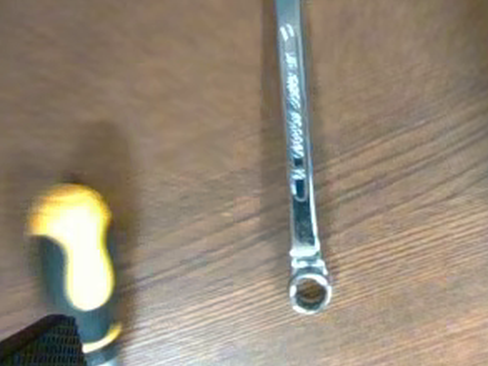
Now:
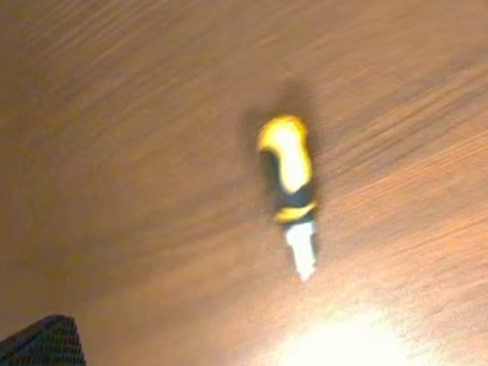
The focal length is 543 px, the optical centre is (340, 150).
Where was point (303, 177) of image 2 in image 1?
[103, 292]
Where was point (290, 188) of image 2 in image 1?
[81, 306]
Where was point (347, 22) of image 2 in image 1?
[202, 39]
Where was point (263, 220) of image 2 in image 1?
hidden
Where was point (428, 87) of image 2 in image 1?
[324, 158]
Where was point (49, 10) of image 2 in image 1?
out of view
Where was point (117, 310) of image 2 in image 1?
out of view
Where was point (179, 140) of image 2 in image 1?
out of view
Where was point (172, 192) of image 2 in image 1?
out of view
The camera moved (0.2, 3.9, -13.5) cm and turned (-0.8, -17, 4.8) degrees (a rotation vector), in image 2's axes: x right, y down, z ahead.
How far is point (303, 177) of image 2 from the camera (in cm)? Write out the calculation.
In image 1: (103, 292)
Lens distortion: small
With the camera's turn undone = (103, 292) rotated by (0.8, 17, -4.8) degrees = (289, 285)
Disparity in y = 285 − 177 = 108 px
Pixels from centre = 285 − 150 = 135 px
Depth = (focal length × move down − pixels from centre × move ahead) ÷ disparity = (543 × 3.9 − 135 × (-13.5)) ÷ 108 = (2117.7 − (-1822.5)) ÷ 108 = 3940.2 ÷ 108 = 36.5 cm
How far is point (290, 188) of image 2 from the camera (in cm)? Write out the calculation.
In image 1: (81, 306)
Lens distortion: small
With the camera's turn undone = (81, 306) rotated by (0.8, 17, -4.8) degrees = (271, 298)
Disparity in y = 298 − 188 = 110 px
Pixels from centre = 298 − 150 = 148 px
Depth = (focal length × move down − pixels from centre × move ahead) ÷ disparity = (543 × 3.9 − 148 × (-13.5)) ÷ 110 = (2117.7 − (-1998)) ÷ 110 = 4115.7 ÷ 110 = 37.4 cm
